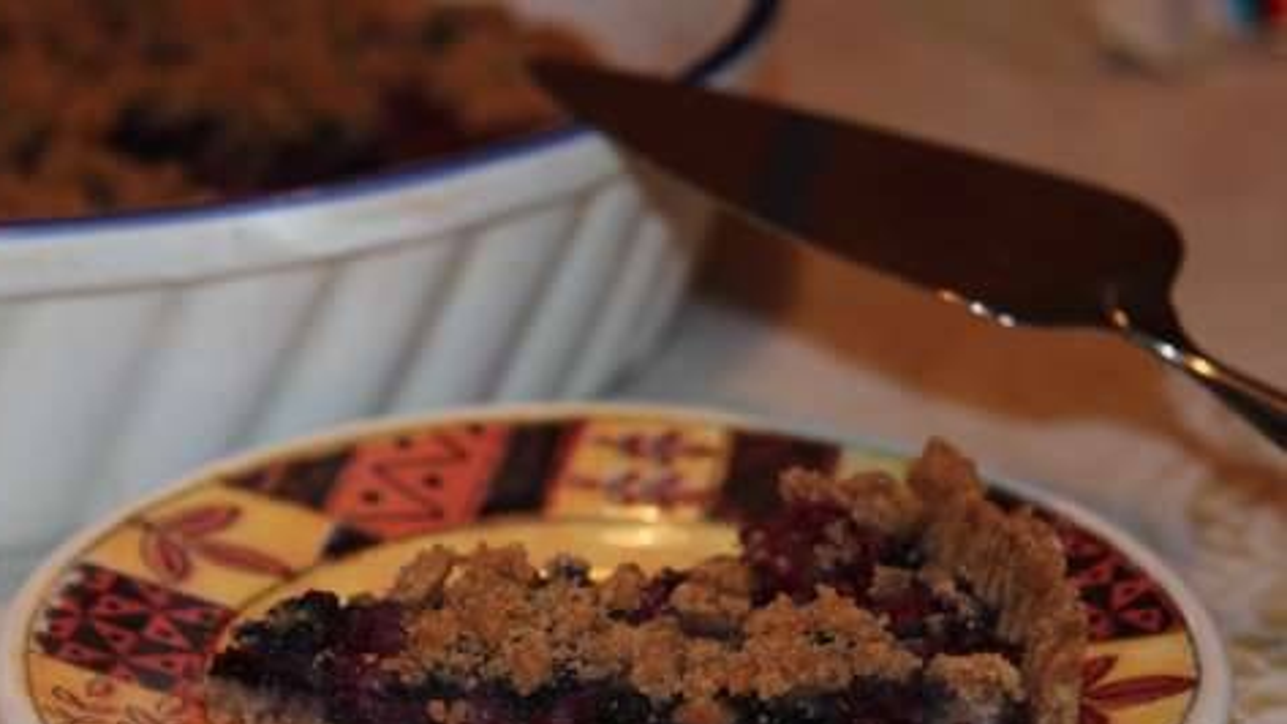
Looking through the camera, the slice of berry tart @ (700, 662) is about 51.0 centimeters away.
